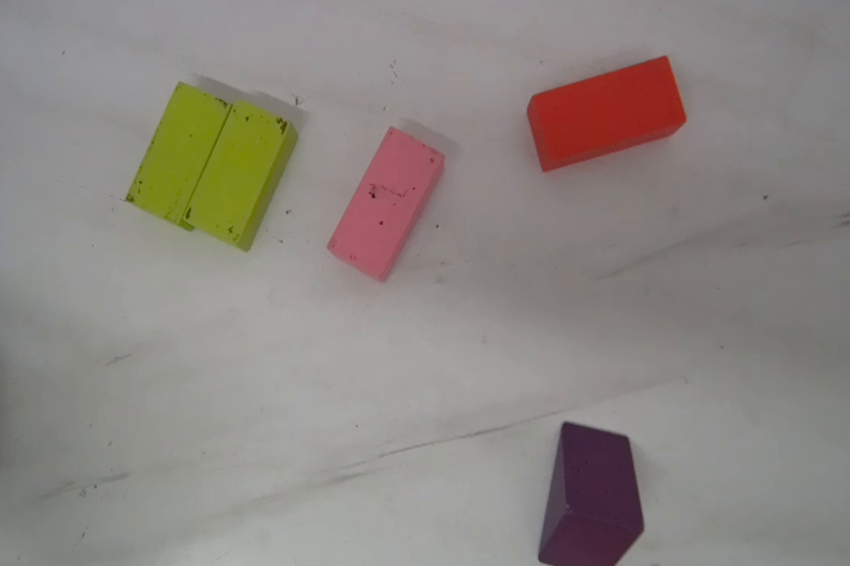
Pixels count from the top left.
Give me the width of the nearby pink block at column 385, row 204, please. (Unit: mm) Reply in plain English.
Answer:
For the nearby pink block at column 385, row 204, the width is 30 mm.
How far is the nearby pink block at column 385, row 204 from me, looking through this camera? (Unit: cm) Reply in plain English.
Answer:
In this image, the depth of the nearby pink block at column 385, row 204 is roughly 23.0 cm.
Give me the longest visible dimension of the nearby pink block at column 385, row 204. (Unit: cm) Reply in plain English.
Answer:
The estimated length of the nearby pink block at column 385, row 204 is 6.1 cm.
